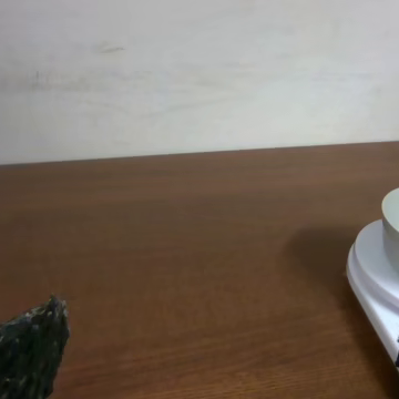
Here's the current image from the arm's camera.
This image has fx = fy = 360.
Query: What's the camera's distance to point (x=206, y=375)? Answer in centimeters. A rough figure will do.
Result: 27
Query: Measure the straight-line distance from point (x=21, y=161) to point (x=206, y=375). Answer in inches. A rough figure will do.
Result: 20
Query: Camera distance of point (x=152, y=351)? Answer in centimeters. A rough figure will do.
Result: 29
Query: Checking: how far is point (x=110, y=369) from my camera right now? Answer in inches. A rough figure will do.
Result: 11
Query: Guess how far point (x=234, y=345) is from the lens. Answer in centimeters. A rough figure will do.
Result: 29
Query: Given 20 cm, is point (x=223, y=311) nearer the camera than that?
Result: No.
